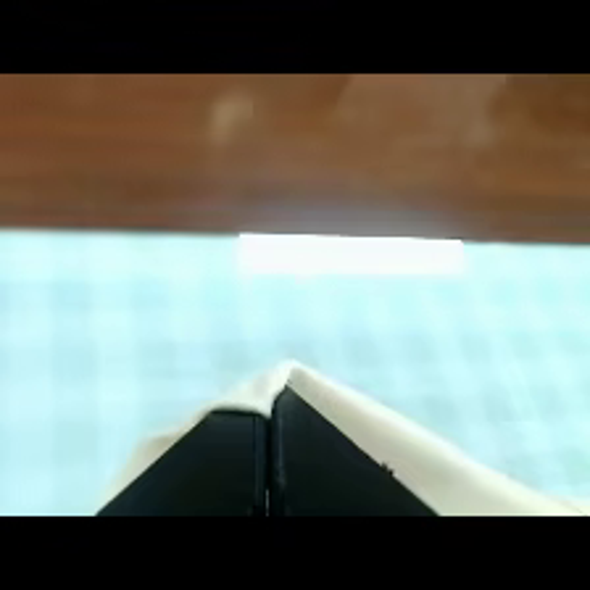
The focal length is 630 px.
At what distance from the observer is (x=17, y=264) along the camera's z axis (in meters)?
0.63

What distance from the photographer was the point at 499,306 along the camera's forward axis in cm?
80.4

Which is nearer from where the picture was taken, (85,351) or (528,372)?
(85,351)

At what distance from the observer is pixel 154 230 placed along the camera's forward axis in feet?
2.30

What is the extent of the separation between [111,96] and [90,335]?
33.2 centimetres

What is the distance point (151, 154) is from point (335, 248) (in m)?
0.25

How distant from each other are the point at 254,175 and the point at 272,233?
0.09m

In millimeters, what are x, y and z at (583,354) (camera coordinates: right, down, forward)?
(392, 62, 805)

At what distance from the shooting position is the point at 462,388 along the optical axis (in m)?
0.72

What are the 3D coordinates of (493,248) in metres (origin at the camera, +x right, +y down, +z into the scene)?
(0.295, -0.076, 0.852)

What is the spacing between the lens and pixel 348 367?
69.3 centimetres

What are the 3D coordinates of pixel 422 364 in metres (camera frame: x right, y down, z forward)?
(0.169, 0.068, 0.723)

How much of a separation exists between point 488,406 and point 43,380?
47.8 centimetres

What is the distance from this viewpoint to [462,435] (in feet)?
2.26

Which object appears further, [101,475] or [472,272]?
[472,272]

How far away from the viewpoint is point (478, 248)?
84.3 centimetres

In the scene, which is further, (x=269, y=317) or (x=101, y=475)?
(x=269, y=317)

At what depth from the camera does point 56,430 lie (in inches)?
22.11

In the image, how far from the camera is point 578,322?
2.732 ft

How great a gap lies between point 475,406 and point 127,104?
551mm

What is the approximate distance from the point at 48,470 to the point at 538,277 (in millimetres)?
656
